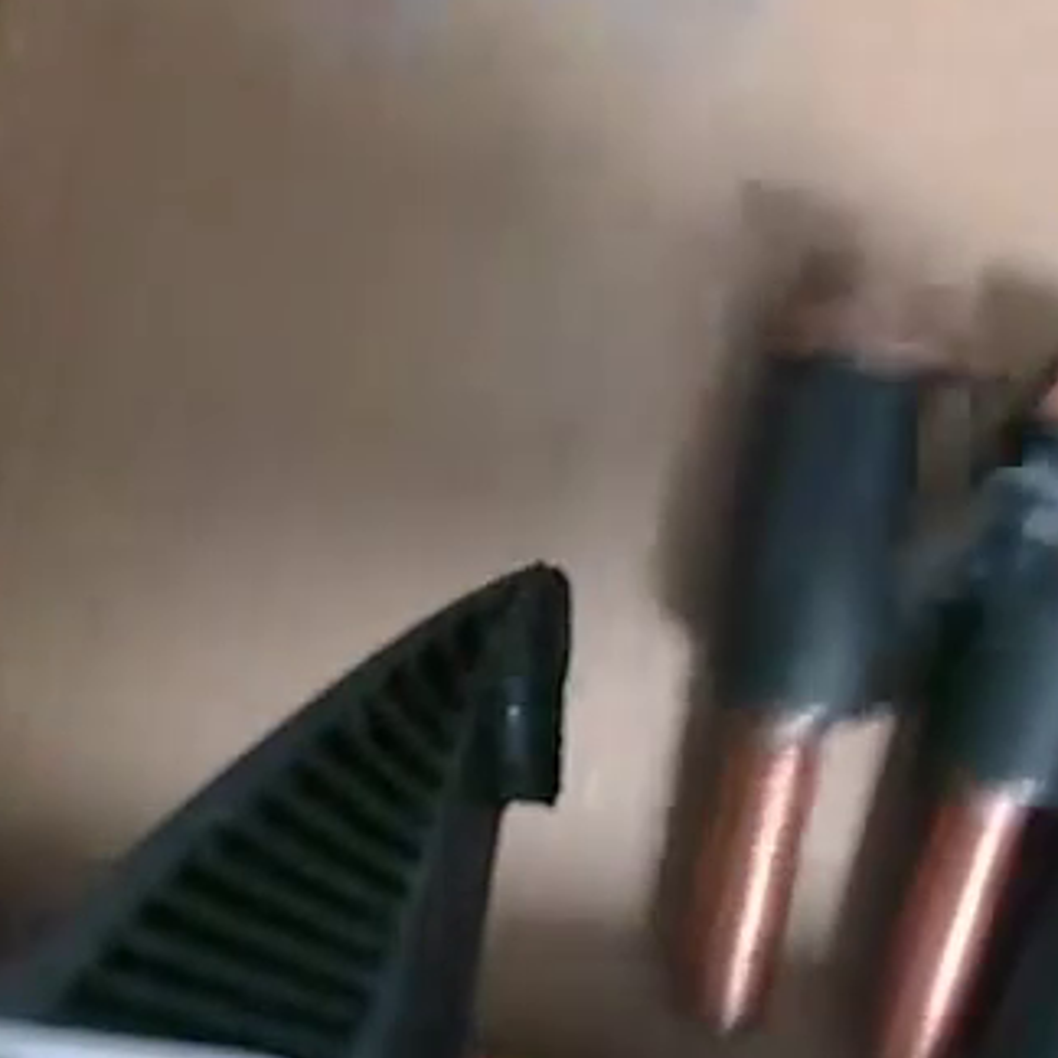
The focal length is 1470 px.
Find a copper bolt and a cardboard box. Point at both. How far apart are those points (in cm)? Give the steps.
Copper bolt: at (746, 866), depth ≈ 14.2 cm
Cardboard box: at (158, 269), depth ≈ 14.9 cm
Gap in the image plane ≈ 8.3 cm
Depth gap = 14.9 − 14.2 = 0.7 cm
Straight-line distance = √(gap in the image plane² + depth gap²) = √(8.3² + 0.7²) = 8.3 cm
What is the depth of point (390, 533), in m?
0.15
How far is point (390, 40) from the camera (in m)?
0.16
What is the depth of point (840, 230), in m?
0.16
